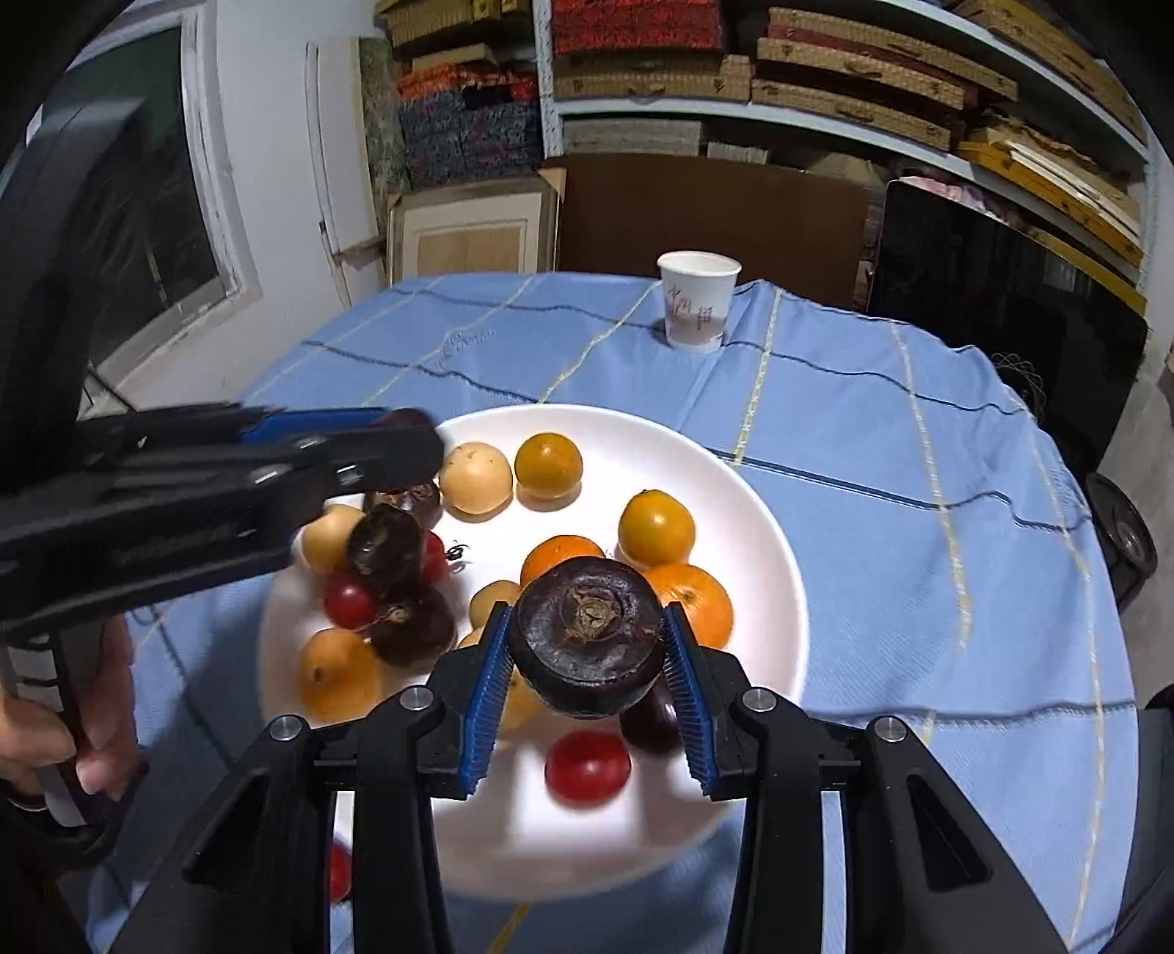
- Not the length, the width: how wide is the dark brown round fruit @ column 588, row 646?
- Approximately 0.039 meters.
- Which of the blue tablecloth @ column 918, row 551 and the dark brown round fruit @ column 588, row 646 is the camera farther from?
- The blue tablecloth.
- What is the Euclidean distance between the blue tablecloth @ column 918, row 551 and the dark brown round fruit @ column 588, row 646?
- Approximately 0.233 meters.
